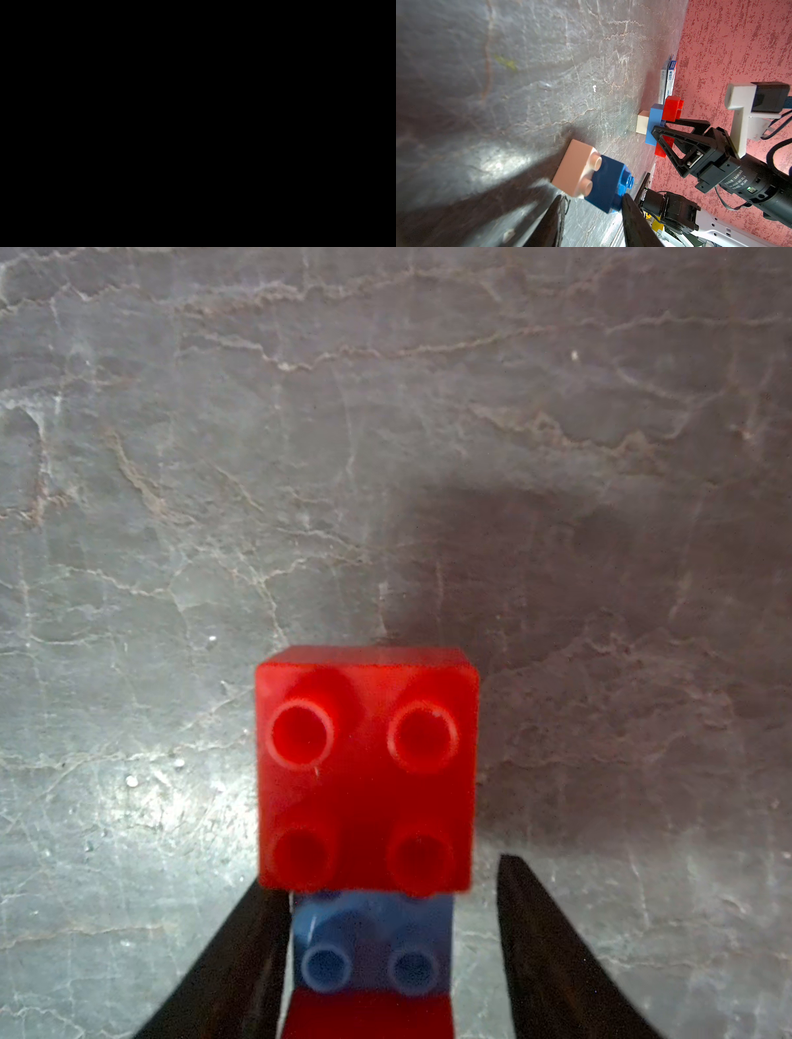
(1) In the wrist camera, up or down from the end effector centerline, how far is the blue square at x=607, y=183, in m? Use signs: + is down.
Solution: -0.010
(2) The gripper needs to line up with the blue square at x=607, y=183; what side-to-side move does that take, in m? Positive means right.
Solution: 0.010
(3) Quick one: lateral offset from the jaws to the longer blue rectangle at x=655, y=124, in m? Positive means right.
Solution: 0.105
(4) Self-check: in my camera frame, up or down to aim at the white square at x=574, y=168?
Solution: up
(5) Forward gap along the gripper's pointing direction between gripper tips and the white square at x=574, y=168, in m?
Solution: 0.007
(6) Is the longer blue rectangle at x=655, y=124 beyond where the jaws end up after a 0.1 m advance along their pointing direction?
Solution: Yes.
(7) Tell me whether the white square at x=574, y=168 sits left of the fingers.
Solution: Yes.
